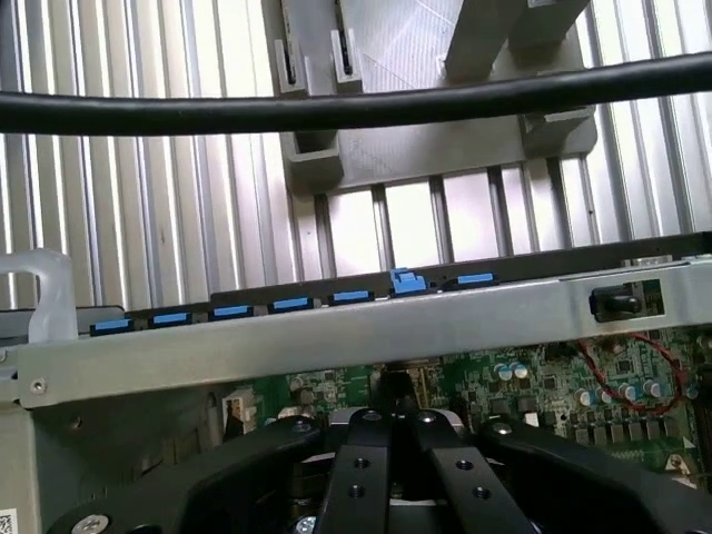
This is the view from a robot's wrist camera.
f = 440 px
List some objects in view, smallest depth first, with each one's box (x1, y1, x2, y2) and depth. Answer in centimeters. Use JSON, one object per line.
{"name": "silver metal server chassis", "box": [3, 257, 712, 408], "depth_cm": 11.8}
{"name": "red wire", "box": [578, 333, 685, 415], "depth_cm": 25.9}
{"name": "green circuit board", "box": [240, 329, 712, 484], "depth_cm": 26.2}

